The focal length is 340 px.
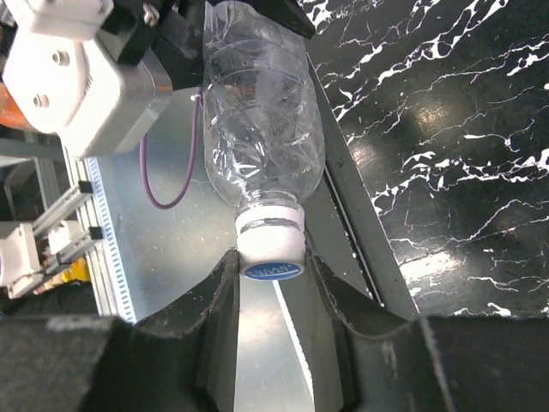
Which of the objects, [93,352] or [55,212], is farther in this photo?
[55,212]

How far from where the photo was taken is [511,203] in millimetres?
327

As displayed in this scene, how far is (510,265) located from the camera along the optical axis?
0.328m

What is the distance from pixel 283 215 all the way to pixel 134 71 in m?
0.077

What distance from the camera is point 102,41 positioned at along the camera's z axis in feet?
0.330

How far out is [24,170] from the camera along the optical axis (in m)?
2.225

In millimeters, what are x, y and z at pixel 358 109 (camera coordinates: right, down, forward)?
(98, -123, 411)

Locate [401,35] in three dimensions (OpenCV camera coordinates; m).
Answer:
(0.143, -0.200, 0.383)

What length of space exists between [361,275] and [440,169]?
15.2cm

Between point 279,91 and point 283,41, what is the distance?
40mm

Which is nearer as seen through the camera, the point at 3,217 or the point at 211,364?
the point at 211,364

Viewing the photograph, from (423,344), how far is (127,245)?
0.705 m

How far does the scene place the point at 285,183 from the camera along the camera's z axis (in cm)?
15.4

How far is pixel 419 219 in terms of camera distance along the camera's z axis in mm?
374

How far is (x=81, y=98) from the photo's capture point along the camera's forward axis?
0.108m

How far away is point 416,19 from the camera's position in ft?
1.229

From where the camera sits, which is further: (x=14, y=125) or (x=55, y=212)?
(x=55, y=212)

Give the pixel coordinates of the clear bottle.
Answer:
(258,119)
